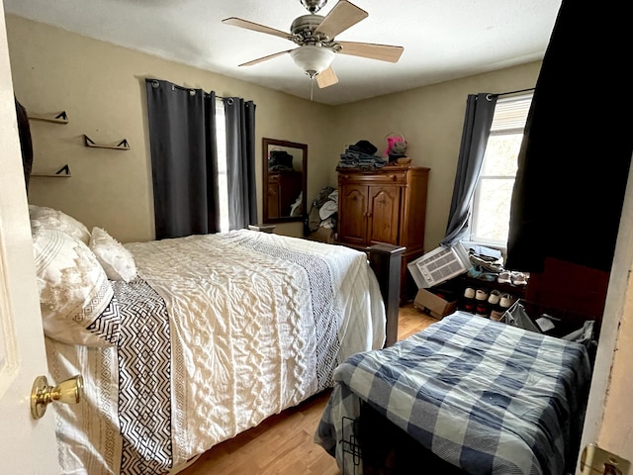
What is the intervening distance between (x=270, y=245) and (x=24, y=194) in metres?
1.89

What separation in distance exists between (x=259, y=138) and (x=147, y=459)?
10.4 feet

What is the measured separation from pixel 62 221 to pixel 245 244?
1.18 metres

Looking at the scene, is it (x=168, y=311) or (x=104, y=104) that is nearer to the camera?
(x=168, y=311)

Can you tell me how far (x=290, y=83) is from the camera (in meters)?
3.52

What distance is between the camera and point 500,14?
6.79 ft

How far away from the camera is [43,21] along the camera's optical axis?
224 cm

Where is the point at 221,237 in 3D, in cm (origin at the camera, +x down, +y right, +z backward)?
(0, -86, -285)

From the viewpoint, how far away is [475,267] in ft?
10.1

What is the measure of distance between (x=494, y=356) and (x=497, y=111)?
8.51 ft

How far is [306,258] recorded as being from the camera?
203 centimetres

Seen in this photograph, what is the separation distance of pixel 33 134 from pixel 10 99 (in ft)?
7.97

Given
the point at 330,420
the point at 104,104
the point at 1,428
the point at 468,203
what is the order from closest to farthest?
the point at 1,428, the point at 330,420, the point at 104,104, the point at 468,203

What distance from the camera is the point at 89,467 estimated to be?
119 centimetres

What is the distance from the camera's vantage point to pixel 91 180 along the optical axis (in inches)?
103

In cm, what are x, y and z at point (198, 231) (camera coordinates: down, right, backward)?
(-6, -117, -312)

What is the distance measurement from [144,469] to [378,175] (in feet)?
9.88

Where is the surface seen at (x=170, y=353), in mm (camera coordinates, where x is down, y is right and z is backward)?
(483, -607, -1312)

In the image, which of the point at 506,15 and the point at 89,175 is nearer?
the point at 506,15

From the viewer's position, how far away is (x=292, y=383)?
1753 mm

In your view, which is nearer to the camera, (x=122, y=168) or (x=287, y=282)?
(x=287, y=282)

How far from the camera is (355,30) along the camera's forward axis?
2.28 meters

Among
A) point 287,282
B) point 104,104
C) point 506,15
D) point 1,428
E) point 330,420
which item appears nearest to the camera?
point 1,428
